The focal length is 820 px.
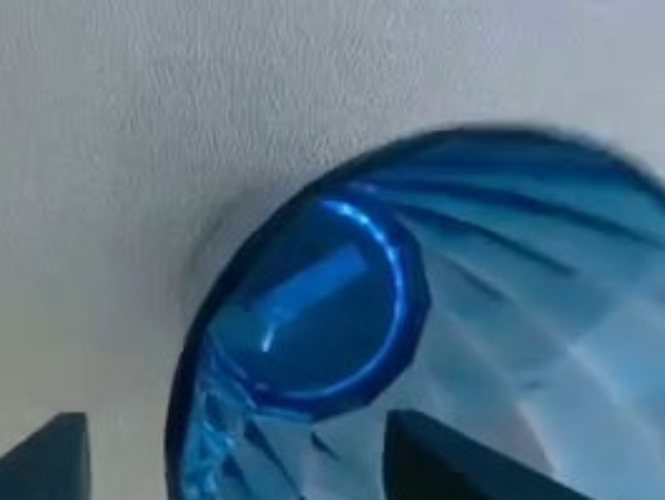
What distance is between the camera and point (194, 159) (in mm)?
217

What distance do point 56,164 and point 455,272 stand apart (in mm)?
105

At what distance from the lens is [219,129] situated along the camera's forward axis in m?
0.22

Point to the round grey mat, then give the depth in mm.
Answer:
(8, 146), 203 mm

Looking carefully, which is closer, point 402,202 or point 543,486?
point 543,486

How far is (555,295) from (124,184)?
0.364 ft

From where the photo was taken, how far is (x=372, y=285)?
0.754ft

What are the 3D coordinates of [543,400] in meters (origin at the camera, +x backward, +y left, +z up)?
(-0.173, -0.042, -0.031)

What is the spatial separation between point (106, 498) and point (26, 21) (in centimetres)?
13.1

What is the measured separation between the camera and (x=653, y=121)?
0.818ft

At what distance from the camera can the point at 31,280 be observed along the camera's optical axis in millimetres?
208

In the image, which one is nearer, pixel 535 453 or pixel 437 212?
pixel 535 453

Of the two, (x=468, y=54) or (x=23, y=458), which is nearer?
(x=23, y=458)

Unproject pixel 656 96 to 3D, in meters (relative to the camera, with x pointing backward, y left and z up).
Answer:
(-0.249, -0.087, 0.041)

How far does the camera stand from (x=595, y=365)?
0.16m

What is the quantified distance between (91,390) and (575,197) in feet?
0.46

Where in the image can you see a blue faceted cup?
(462, 395)

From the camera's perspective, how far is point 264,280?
0.728 ft

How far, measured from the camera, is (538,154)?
122 mm
